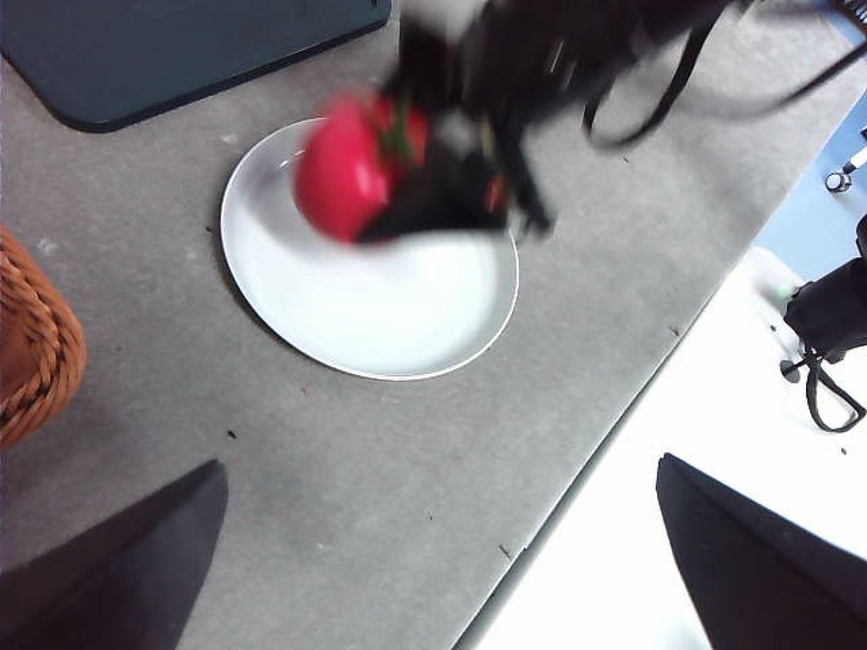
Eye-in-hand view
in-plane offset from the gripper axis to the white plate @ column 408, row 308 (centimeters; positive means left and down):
2.3, 5.2
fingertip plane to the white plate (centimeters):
25.5
